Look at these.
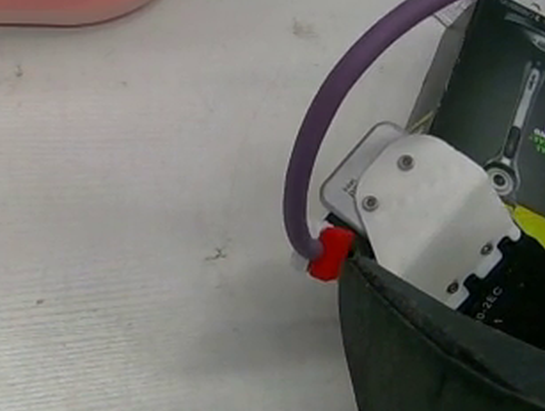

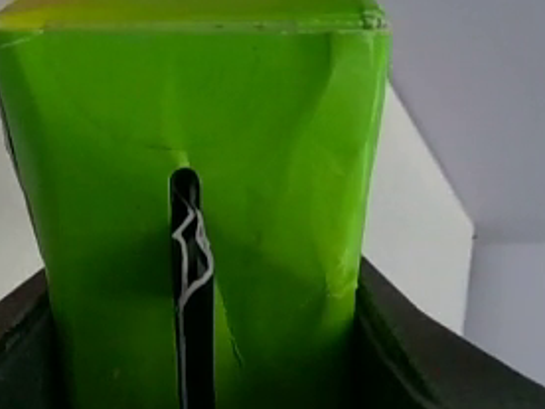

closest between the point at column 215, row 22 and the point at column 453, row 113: the point at column 215, row 22
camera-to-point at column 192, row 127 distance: 0.100 meters
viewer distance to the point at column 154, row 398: 0.117 meters
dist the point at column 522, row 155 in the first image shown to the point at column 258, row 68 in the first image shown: 0.170 meters
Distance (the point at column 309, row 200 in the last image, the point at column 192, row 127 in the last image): 0.018 meters
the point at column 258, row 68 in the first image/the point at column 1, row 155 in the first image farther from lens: the point at column 258, row 68 in the first image
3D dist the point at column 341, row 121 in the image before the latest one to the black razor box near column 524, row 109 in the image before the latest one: 0.109 meters
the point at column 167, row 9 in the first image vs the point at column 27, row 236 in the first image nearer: the point at column 27, row 236 in the first image
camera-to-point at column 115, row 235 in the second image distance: 0.106 meters
